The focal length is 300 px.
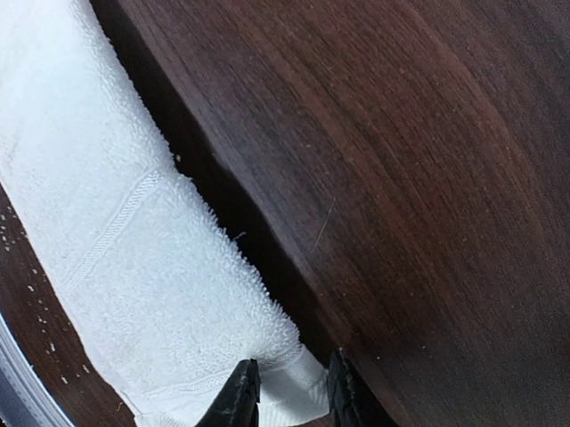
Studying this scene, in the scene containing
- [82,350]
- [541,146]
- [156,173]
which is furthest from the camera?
[82,350]

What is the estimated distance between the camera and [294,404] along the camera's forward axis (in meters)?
0.10

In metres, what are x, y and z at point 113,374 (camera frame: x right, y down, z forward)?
(-0.093, 0.086, 0.125)

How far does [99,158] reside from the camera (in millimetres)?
106

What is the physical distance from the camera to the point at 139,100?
0.330 feet

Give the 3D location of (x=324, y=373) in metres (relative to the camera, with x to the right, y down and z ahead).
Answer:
(0.013, 0.058, 0.098)

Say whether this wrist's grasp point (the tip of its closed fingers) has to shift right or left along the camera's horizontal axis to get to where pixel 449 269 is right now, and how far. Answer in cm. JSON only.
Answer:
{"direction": "right", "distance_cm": 4.9}

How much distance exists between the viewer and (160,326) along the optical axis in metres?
0.11

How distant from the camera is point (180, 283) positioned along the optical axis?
0.10 metres

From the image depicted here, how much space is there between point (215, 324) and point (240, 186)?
0.05 meters

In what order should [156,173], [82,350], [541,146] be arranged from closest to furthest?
[541,146] → [156,173] → [82,350]

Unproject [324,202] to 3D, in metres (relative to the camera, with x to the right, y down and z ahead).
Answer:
(0.011, -0.003, 0.092)

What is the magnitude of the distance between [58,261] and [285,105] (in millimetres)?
136

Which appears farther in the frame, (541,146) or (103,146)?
(103,146)

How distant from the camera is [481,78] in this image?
0.239 ft

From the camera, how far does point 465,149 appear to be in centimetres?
7.8

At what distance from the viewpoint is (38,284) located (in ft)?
0.48

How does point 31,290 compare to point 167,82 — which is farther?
point 31,290

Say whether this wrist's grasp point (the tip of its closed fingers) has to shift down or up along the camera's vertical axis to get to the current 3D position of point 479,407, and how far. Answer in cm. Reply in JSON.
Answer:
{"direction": "down", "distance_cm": 2.6}

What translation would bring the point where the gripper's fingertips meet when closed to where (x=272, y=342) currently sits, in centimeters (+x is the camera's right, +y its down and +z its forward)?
(-0.8, -1.0, 0.4)

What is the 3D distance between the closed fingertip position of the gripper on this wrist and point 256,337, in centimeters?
1.8

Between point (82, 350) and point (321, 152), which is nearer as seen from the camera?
point (321, 152)

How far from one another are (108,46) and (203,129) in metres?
0.07

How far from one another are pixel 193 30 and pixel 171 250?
81 mm

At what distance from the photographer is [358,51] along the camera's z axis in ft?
0.27

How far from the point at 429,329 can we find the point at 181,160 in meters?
0.10

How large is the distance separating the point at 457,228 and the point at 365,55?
6.0 cm
